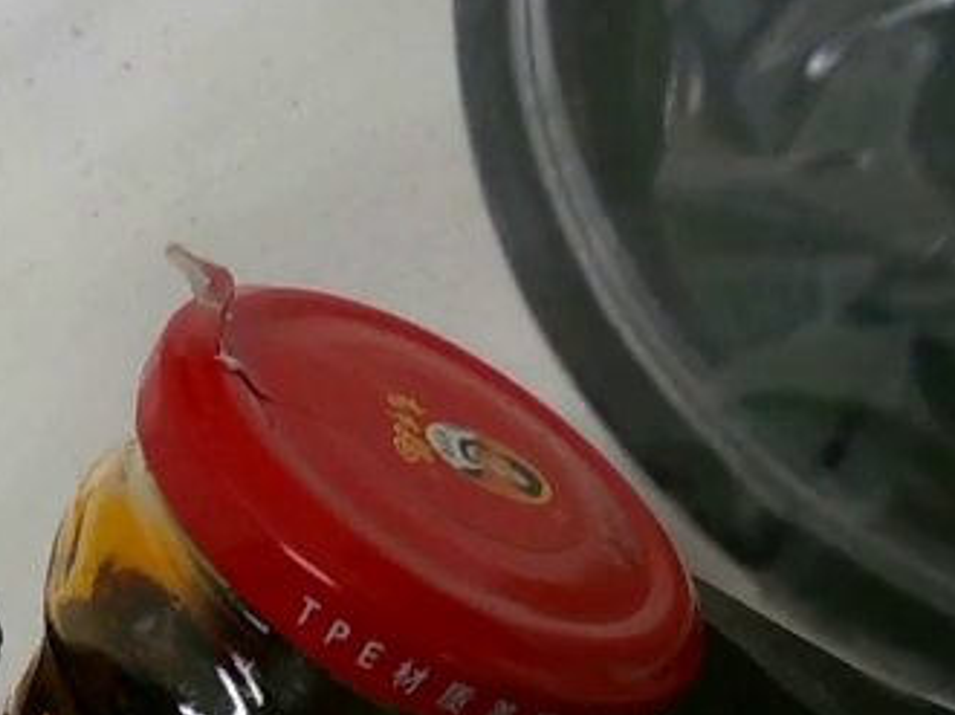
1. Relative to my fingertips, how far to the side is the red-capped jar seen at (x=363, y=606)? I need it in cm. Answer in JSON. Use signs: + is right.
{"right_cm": 0.5}
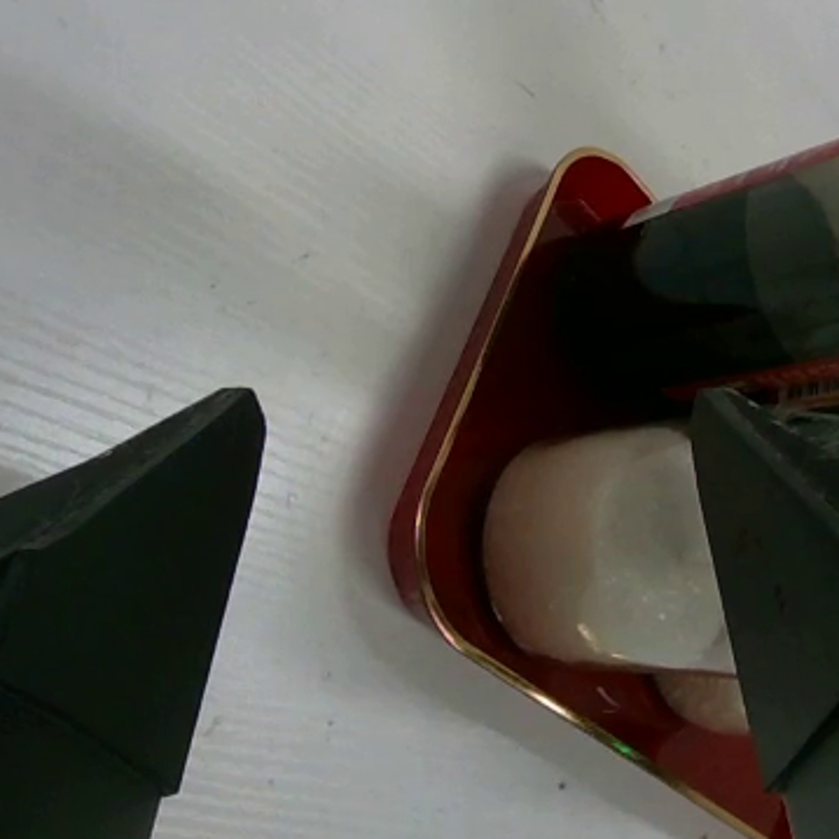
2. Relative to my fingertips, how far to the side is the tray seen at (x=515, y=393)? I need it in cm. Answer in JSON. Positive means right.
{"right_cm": 0.9}
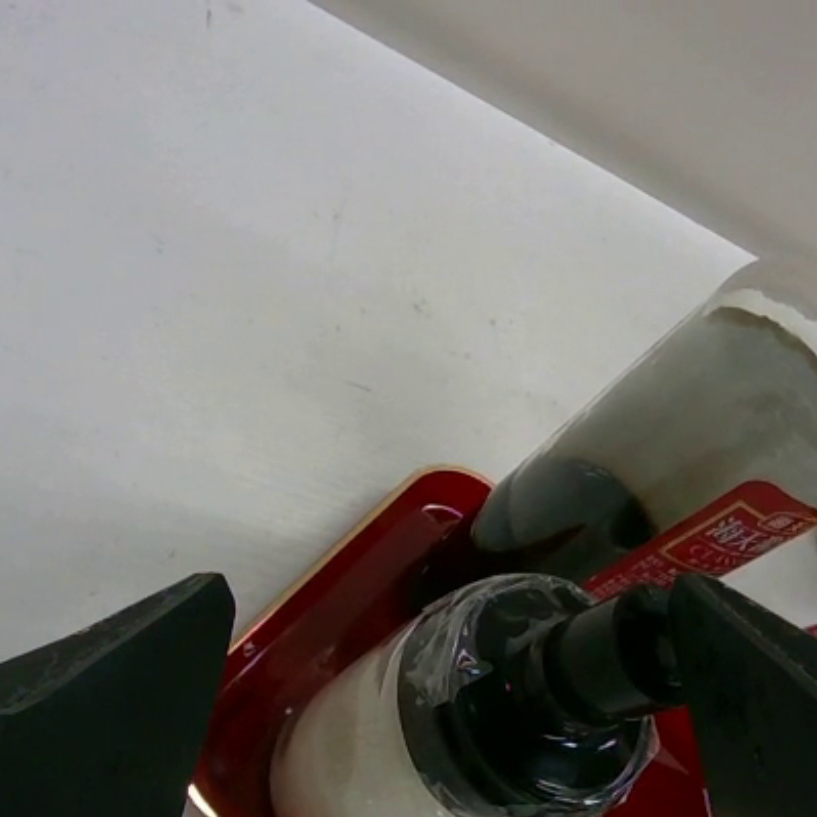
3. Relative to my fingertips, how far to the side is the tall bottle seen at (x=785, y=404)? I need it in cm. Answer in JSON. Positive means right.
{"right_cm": 7.7}
